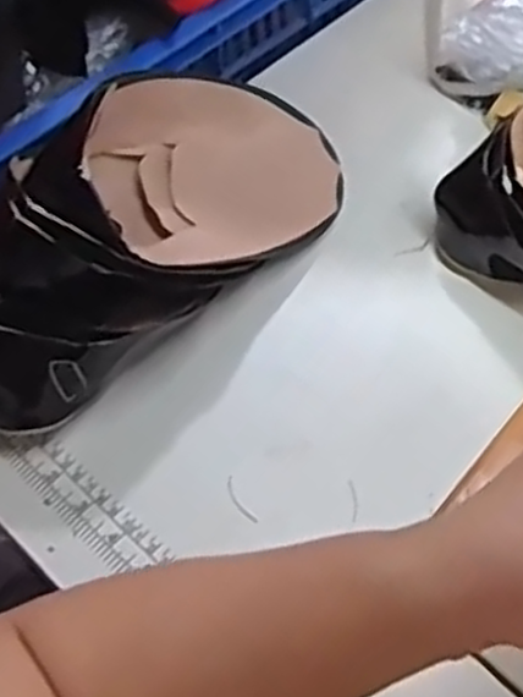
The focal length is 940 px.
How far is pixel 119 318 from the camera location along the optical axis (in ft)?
1.72

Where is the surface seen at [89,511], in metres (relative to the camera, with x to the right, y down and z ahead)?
(-0.089, 0.084, 0.511)

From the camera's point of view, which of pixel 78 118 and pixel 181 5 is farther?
pixel 181 5

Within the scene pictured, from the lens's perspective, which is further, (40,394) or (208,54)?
(208,54)

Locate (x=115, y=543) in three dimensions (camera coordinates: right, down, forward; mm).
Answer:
(-74, 99, 503)

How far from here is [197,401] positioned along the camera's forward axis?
21.40 inches

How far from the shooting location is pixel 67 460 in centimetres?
52.7

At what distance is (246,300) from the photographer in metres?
0.58

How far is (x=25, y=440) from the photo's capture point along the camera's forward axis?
0.53 metres

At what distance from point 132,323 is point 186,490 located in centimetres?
9.6

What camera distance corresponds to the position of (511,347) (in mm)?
537

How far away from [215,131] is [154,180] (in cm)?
5.1

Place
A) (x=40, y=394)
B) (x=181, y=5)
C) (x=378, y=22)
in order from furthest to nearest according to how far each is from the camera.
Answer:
(x=378, y=22), (x=181, y=5), (x=40, y=394)

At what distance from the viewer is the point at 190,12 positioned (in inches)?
24.84

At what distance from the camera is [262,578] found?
36.6 cm

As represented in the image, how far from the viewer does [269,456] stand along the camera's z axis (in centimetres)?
52.0

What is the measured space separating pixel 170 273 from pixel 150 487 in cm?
11.6

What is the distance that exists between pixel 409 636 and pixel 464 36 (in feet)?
1.37

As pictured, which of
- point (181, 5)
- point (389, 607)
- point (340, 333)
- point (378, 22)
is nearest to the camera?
point (389, 607)

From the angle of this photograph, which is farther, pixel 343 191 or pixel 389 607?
pixel 343 191

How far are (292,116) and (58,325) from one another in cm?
21.2

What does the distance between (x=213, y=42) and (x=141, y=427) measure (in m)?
0.28

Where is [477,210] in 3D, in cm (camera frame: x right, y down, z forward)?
(12.7, -8.0, 54.1)
